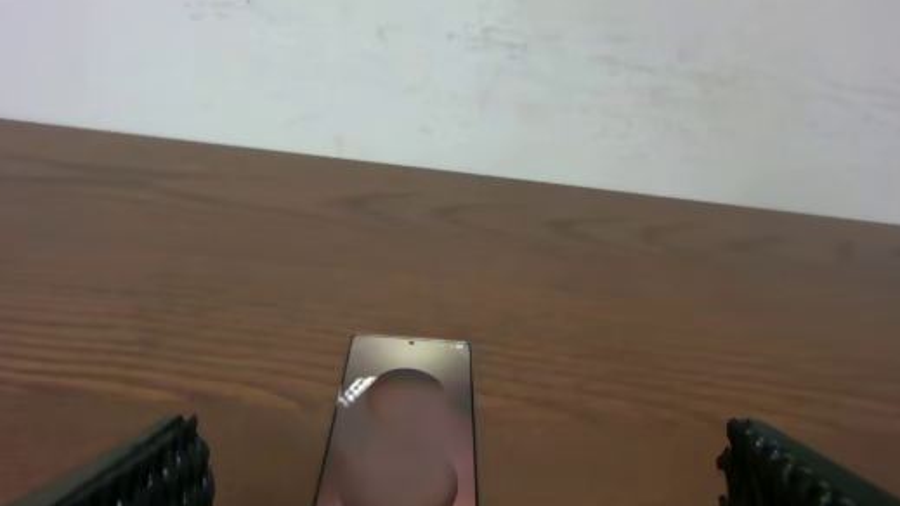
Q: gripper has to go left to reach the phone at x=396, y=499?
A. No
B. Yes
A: B
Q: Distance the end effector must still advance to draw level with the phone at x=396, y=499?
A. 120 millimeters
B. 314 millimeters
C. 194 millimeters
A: A
